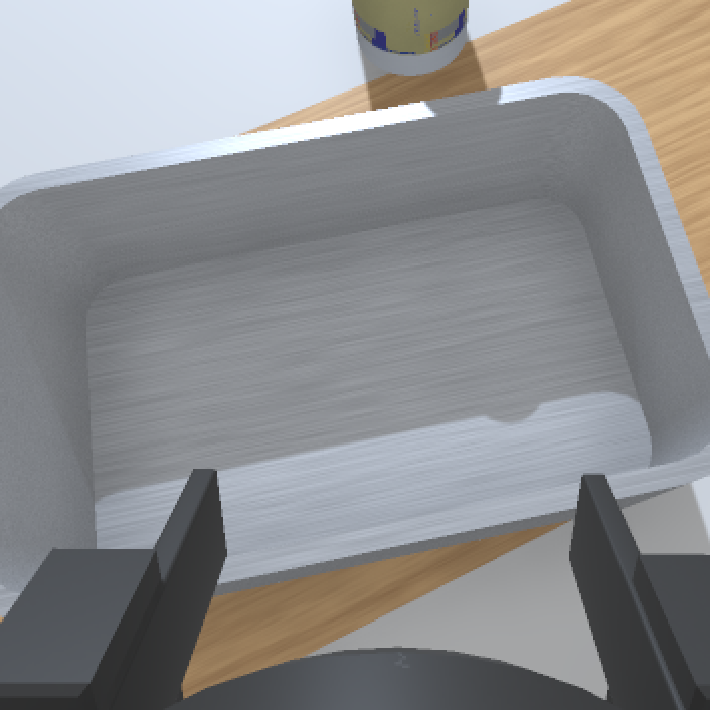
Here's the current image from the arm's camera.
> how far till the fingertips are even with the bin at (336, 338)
18.4cm
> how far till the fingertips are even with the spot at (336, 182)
18.9cm
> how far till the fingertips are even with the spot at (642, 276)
15.2cm
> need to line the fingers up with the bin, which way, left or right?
left
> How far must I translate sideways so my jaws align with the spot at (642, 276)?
9.6cm to the right
